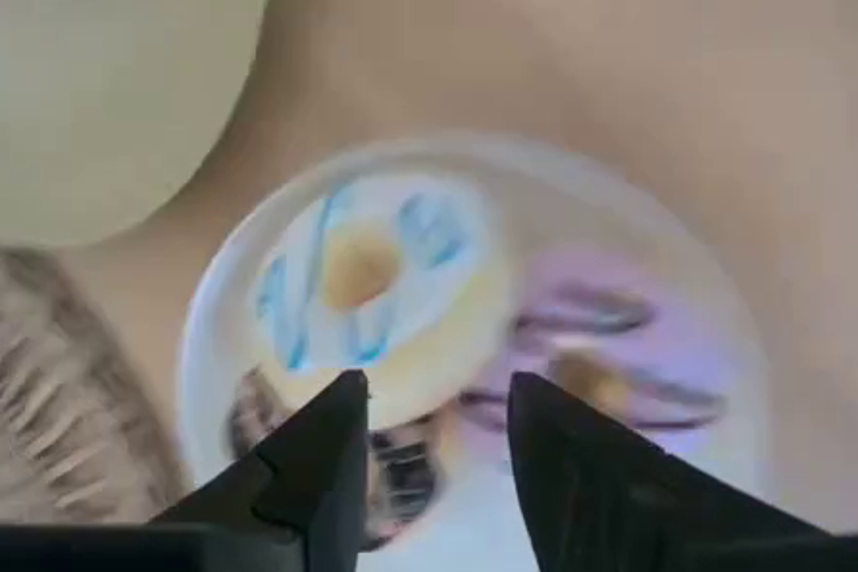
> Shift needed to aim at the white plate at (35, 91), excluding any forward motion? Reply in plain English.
I'd say 5.6 inches to the left and 2.0 inches up.
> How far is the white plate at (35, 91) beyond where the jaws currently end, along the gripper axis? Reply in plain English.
6.3 inches in the pointing direction.
